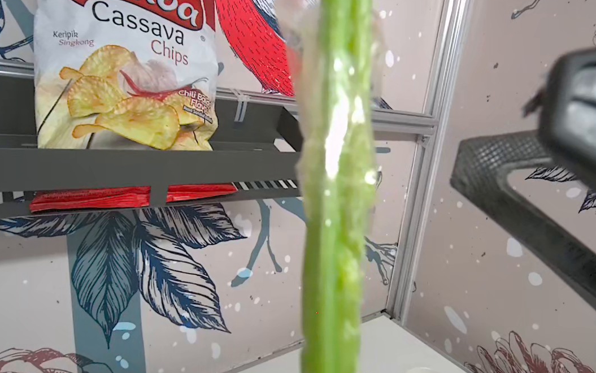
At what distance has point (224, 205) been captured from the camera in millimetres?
609

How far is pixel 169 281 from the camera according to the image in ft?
1.904

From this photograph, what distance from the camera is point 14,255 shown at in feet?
1.516

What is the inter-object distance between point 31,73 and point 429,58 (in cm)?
66.5

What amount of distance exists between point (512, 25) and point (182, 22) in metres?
0.573

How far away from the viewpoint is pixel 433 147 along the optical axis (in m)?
0.809

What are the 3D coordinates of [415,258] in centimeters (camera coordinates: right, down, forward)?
(27.8, 16.1, 86.8)

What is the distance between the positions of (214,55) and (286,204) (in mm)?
289

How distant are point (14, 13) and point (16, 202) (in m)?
0.208

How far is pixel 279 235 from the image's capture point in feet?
2.241

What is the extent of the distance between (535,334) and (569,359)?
0.200 feet

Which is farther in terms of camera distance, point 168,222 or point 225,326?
point 225,326

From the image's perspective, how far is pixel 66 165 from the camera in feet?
1.041

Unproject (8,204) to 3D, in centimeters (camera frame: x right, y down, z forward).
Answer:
(-22.7, 1.5, 31.5)

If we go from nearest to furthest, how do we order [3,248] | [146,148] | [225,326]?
[146,148] → [3,248] → [225,326]

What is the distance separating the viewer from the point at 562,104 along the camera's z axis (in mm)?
60

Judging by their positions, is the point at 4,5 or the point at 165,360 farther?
the point at 165,360

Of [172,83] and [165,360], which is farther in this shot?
[165,360]

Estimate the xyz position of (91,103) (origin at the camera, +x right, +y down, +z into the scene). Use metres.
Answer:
(-0.189, -0.069, 0.372)

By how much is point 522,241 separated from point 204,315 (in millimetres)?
593

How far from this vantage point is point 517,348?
2.232 feet

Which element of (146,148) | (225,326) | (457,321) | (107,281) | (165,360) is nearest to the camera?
(146,148)

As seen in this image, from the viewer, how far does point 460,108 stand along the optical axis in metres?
0.770
